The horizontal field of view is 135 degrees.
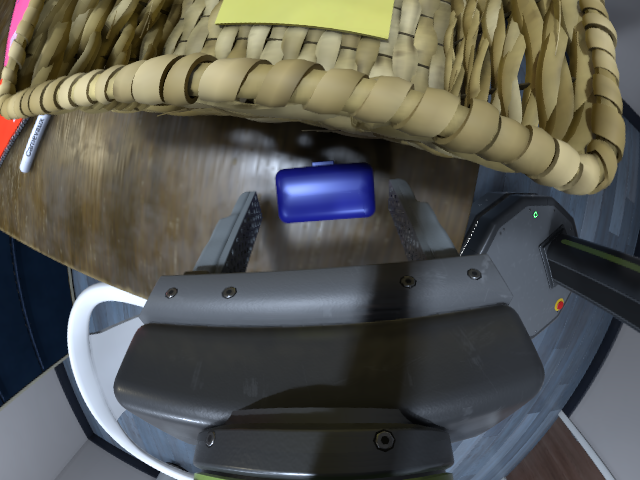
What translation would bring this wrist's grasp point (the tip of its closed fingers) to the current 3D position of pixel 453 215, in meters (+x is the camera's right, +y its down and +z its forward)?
(0.095, 0.007, 0.018)

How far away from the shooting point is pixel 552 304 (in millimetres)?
682

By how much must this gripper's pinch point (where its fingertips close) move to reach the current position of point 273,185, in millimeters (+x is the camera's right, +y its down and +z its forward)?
(-34, -13, 21)

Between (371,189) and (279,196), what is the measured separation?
57 millimetres

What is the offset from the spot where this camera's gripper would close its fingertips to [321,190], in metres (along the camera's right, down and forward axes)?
(-0.001, -0.005, 0.001)

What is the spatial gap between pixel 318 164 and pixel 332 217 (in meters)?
0.04

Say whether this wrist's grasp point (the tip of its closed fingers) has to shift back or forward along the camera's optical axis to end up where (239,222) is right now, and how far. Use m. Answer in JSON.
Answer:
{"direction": "back", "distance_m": 0.032}

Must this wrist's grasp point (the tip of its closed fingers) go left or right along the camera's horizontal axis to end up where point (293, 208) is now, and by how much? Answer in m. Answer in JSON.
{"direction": "left", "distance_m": 0.019}

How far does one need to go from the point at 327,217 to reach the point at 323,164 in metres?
0.03

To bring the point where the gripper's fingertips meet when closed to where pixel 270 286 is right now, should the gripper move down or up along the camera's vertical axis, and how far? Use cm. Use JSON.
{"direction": "down", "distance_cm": 3.8}

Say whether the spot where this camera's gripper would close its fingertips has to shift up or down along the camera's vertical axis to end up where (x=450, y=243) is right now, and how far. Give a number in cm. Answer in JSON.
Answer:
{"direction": "down", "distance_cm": 2.6}

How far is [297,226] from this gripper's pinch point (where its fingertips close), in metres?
0.04

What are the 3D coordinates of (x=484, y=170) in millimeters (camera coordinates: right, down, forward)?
(611, -258, 858)

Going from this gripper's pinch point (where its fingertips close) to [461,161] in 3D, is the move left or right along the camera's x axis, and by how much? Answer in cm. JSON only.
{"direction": "right", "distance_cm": 10.0}

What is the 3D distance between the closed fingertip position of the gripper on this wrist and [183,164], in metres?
0.11

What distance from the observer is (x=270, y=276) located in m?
0.08

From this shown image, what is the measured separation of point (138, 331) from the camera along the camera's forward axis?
0.06 meters

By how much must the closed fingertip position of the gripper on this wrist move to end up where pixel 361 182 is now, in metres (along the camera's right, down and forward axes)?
(0.023, -0.010, -0.001)

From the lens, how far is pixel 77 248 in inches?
8.06

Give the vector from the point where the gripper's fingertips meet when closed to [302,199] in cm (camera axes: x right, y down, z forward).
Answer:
(-1.3, 0.0, 0.3)
